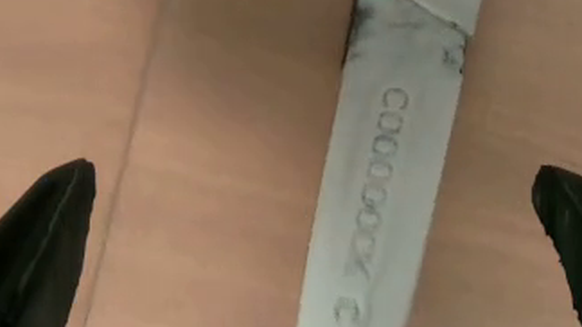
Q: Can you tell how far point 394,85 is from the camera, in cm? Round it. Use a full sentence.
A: Point 394,85 appears at a camera distance of 22 cm.
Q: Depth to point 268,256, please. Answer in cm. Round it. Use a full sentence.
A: In camera coordinates, point 268,256 has a depth of 22 cm.
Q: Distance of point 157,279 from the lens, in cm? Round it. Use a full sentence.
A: The z-distance from the camera to point 157,279 is 22 cm.
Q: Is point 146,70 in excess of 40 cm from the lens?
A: no
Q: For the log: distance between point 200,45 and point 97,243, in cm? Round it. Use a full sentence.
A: Measured in 3D, the distance from point 200,45 to point 97,243 is 9 cm.
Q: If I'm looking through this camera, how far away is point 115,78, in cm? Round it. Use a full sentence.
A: Seen from the camera, point 115,78 lies at a depth of 23 cm.
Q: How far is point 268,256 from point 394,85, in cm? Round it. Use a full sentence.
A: Measured in 3D, the distance from point 268,256 to point 394,85 is 8 cm.
